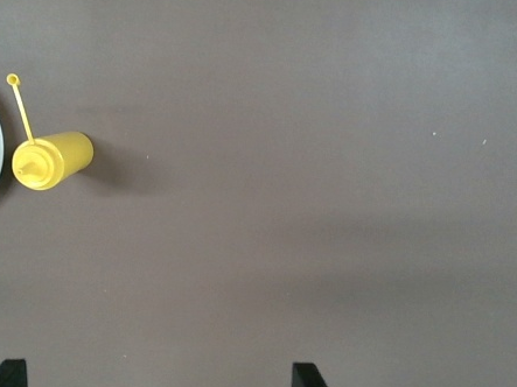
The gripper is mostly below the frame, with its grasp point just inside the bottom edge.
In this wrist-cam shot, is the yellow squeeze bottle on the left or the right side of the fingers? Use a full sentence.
In the photo, the yellow squeeze bottle is found to the left of the gripper.
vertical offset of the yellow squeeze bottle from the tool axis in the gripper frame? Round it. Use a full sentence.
In the wrist camera image, the vertical offset of the yellow squeeze bottle from the gripper's pointing line is 7 cm up.
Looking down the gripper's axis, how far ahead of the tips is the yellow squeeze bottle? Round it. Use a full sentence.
The gripper's remaining advance to be level with the yellow squeeze bottle is 26 cm.
